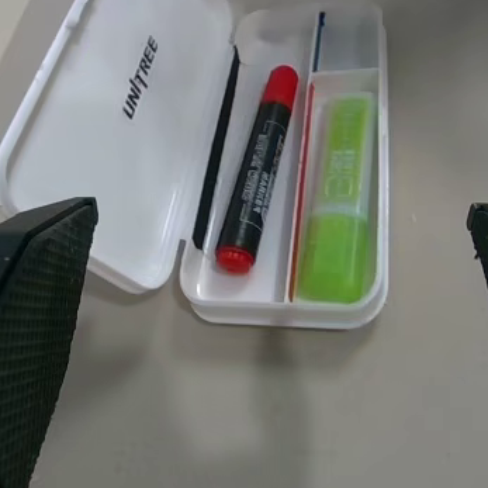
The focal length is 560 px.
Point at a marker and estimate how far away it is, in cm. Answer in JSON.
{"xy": [249, 204], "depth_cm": 24.1}
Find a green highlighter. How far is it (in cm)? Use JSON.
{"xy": [334, 270], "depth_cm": 22.2}
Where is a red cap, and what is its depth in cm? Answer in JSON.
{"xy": [280, 90], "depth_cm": 28.0}
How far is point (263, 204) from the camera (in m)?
0.24
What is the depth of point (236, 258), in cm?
23.4
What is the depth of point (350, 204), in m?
0.24
